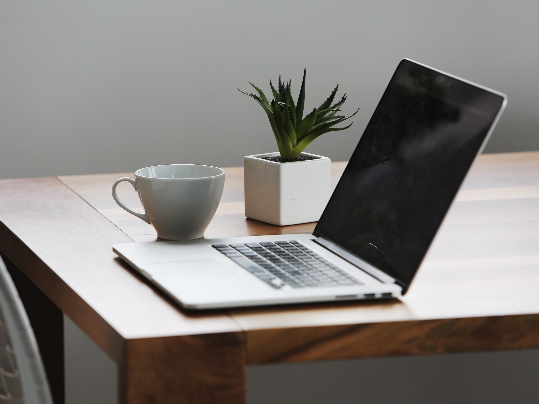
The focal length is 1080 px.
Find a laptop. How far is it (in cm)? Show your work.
Location: (353, 215)
Opposite edges: (187, 307), (503, 106)
Size in the image = √((503 - 187)² + (307 - 106)²) = 375 px
True size ≈ 37.9 cm
Distance from the camera = focal length · true size / size in the image = 1080 · 37.9 / 375 = 109.2 cm
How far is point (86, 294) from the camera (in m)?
1.032
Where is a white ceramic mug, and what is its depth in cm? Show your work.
Location: (176, 198)
Opposite edges: (112, 196), (220, 198)
Size in the image = √((220 - 112)² + (198 - 196)²) = 108 px
True size ≈ 12.1 cm
Distance from the camera = focal length · true size / size in the image = 1080 · 12.1 / 108 = 121.0 cm
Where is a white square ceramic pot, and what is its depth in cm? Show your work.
Location: (286, 189)
Opposite edges: (244, 190), (330, 187)
Size in the image = √((330 - 244)² + (190 - 187)²) = 86 px
True size ≈ 10.3 cm
Distance from the camera = focal length · true size / size in the image = 1080 · 10.3 / 86 = 129.3 cm
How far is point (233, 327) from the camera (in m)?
0.945
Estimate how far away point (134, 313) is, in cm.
97.8
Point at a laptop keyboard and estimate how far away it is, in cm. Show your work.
Location: (287, 264)
Opposite edges: (213, 246), (360, 282)
Size in the image = √((360 - 213)² + (282 - 246)²) = 151 px
True size ≈ 15.2 cm
Distance from the camera = focal length · true size / size in the image = 1080 · 15.2 / 151 = 108.7 cm
